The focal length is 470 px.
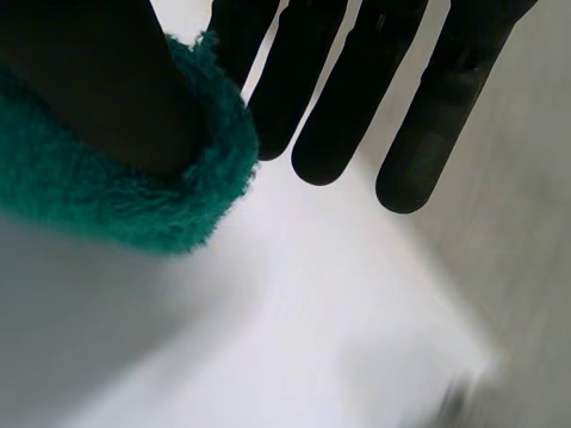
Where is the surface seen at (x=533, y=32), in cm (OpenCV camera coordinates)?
(28.8, -21.1, 55.2)

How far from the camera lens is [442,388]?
403mm

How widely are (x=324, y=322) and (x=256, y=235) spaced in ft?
0.24

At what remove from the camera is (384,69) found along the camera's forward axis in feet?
0.45

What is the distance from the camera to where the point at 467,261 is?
2.073ft

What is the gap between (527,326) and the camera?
2.033 ft

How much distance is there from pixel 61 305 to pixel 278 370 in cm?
12.0

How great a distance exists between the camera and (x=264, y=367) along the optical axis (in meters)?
0.24

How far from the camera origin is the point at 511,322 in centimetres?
62.6

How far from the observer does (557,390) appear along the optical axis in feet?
2.04

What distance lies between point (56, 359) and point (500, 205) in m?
0.57

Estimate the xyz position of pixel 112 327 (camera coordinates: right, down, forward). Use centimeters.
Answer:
(-6.8, 4.5, 18.3)

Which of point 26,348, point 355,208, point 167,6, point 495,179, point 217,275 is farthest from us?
point 495,179

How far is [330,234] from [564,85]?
0.36 m

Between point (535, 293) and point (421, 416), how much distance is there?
34.6 cm

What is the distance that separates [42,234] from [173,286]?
6.5 centimetres

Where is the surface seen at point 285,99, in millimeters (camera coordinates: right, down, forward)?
(0, -34, 137)

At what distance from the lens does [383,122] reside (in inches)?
25.10

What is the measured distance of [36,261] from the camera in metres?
0.17

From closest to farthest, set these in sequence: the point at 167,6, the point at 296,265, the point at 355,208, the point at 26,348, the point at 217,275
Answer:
the point at 26,348, the point at 217,275, the point at 296,265, the point at 167,6, the point at 355,208

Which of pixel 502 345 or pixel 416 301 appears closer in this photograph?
pixel 416 301

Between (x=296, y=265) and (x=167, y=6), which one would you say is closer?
(x=296, y=265)

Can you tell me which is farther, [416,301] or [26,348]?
[416,301]
